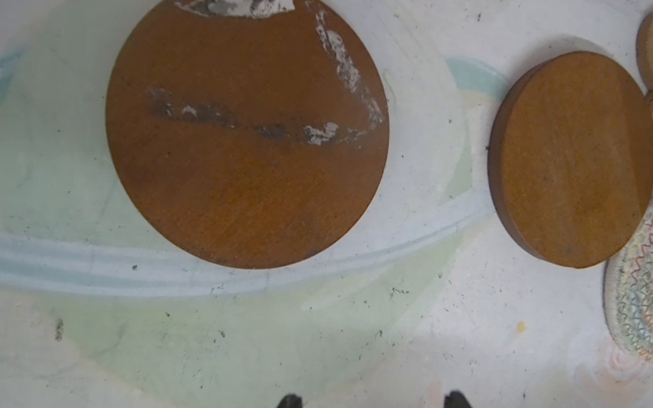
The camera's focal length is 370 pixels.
Prompt: Out of pixel [561, 273] and the scuffed brown disc @ [247, 120], which one is the farther away?
Response: Comparing pixel [561, 273] with the scuffed brown disc @ [247, 120], the object at greater depth is pixel [561, 273].

Prompt: For this image, determine the depth of pixel [428, 392]. Answer in mm.
Response: From where the picture was taken, pixel [428, 392] is about 190 millimetres away.

Prompt: For pixel [596, 138] and pixel [139, 290], which is farther from the camera?
Response: Of pixel [596, 138] and pixel [139, 290], the camera is farther from pixel [596, 138].

Prompt: What's the distance to pixel [404, 320] from the camera position? Answer in mm.
Response: The distance from the camera to pixel [404, 320] is 184 millimetres.

Prompt: what depth is pixel [10, 244] at
Answer in mm.
Response: The camera depth at pixel [10, 244] is 154 millimetres.

Prompt: For the log: distance between the scuffed brown disc @ [247, 120] and pixel [139, 290]? Answer in mm.
Response: Pixel [139, 290] lies at a distance from the scuffed brown disc @ [247, 120] of about 78 millimetres.

